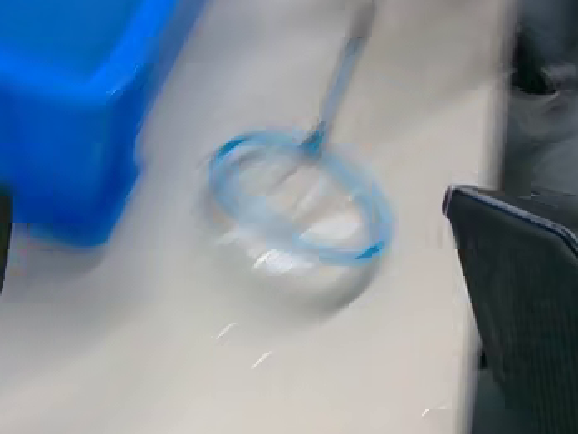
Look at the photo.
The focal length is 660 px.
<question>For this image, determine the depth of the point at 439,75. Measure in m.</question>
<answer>0.357 meters</answer>
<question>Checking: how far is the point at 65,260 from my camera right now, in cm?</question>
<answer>22.9 centimeters</answer>
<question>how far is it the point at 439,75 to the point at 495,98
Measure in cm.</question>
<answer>3.3 centimeters</answer>
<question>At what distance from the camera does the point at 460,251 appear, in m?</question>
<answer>0.103 meters</answer>
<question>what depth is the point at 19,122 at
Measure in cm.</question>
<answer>18.4 centimeters</answer>
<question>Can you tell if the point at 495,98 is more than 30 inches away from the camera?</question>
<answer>no</answer>
